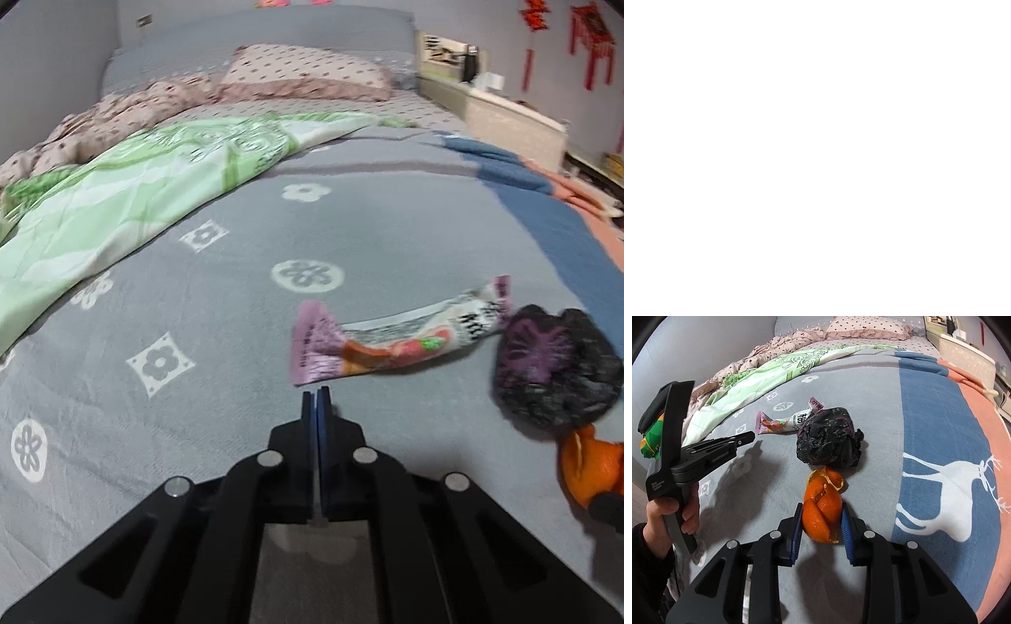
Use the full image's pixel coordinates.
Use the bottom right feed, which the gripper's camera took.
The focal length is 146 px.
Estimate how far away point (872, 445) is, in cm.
15.6
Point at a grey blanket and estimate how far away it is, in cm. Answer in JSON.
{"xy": [765, 496], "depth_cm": 16.6}
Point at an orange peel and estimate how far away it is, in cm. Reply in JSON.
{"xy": [822, 507], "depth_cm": 9.9}
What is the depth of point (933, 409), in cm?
15.0
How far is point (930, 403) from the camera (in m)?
0.16
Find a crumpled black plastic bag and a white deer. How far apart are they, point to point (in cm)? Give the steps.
Crumpled black plastic bag: at (828, 439), depth ≈ 11.9 cm
White deer: at (947, 482), depth ≈ 10.0 cm
Difference across the image ≈ 11.9 cm
Depth difference = 11.9 − 10.0 = 1.9 cm
Straight-line distance = √(difference across the image² + depth difference²) = √(11.9² + 1.9²) = 12.1 cm
